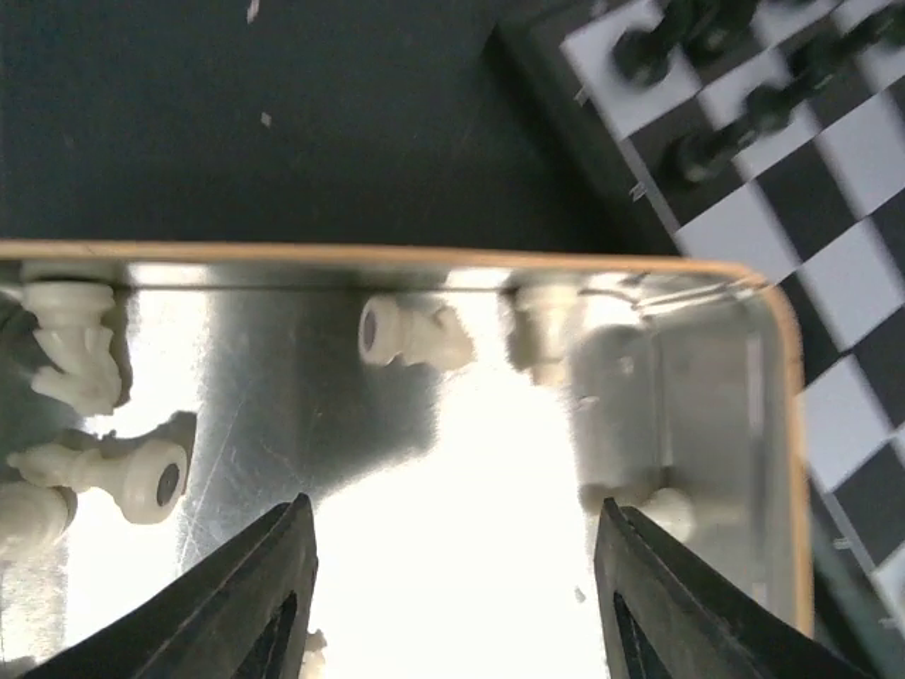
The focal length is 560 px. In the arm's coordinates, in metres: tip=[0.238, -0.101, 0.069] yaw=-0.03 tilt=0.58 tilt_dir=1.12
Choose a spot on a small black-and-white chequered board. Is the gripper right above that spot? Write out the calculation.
Small black-and-white chequered board: at (806, 208)
Going straight down, the gripper lands at: (402, 478)
Error right in the picture ≈ 0.126 m
Error up in the picture ≈ 0.083 m
Picture right, in the arm's axes = (cos(yaw), sin(yaw)) = (cos(-0.03), sin(-0.03)) = (1.000, -0.030)
Picture up, in the arm's axes = (-sin(yaw), cos(yaw)) = (0.030, 1.000)
Move = error right · picture right + error up · picture up = 0.126 · (1.000, -0.030) + 0.083 · (0.030, 1.000) = (0.128, 0.079) m
Target = tip + move = (0.238, -0.101) + (0.128, 0.079) = (0.366, -0.022) m
Distance to move = √(0.128² + 0.079²) = 0.150 m
Lined up (within 0.02 m)? 0.150 ≥ 0.02, so no
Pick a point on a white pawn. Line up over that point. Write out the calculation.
White pawn: at (143, 480)
Going straight down, the gripper lands at: (402, 478)
Error right in the picture ≈ -0.062 m
Error up in the picture ≈ 0.004 m
Picture right, in the arm's axes = (cos(yaw), sin(yaw)) = (cos(-0.03), sin(-0.03)) = (1.000, -0.030)
Picture up, in the arm's axes = (-sin(yaw), cos(yaw)) = (0.030, 1.000)
Move = error right · picture right + error up · picture up = -0.062 · (1.000, -0.030) + 0.004 · (0.030, 1.000) = (-0.062, 0.006) m
Target = tip + move = (0.238, -0.101) + (-0.062, 0.006) = (0.176, -0.095) m
Distance to move = √((-0.062)² + 0.006²) = 0.062 m
Lined up already (within 0.02 m)? 0.062 ≥ 0.02, so no
